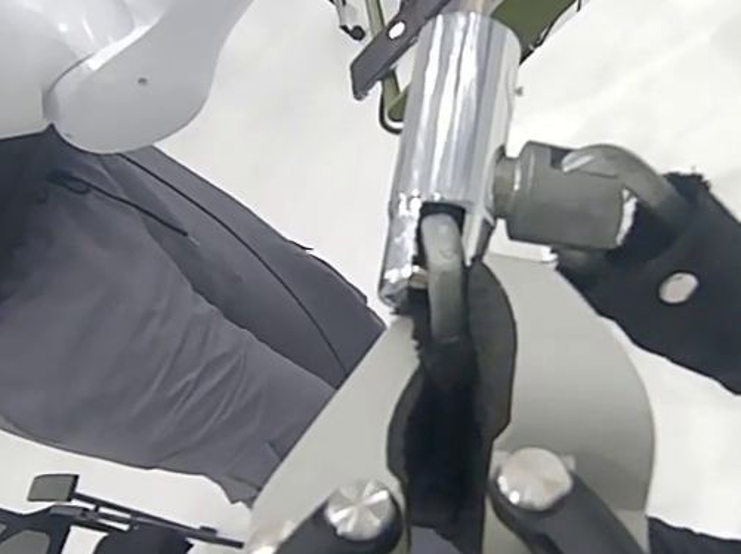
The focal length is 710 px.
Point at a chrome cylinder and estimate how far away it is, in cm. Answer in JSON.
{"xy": [465, 80], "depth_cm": 12.1}
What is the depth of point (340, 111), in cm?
273.6
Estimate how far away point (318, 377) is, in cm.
99.4
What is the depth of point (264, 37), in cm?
385.3
